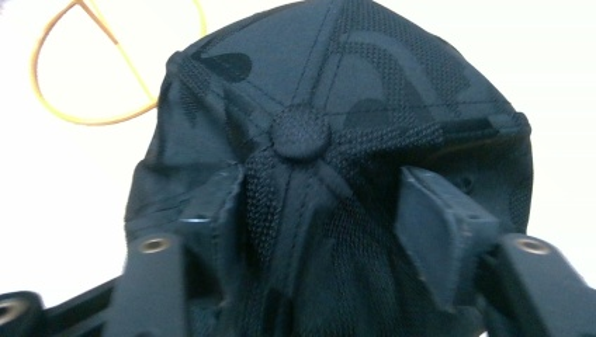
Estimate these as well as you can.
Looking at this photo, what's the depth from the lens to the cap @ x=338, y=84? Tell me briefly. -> That's 9.8 cm.
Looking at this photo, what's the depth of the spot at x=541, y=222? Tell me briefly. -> That's 18.6 cm.
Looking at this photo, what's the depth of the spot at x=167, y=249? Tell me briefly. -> That's 6.4 cm.
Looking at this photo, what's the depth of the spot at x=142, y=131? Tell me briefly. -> That's 23.8 cm.
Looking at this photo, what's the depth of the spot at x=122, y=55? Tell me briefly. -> That's 26.5 cm.
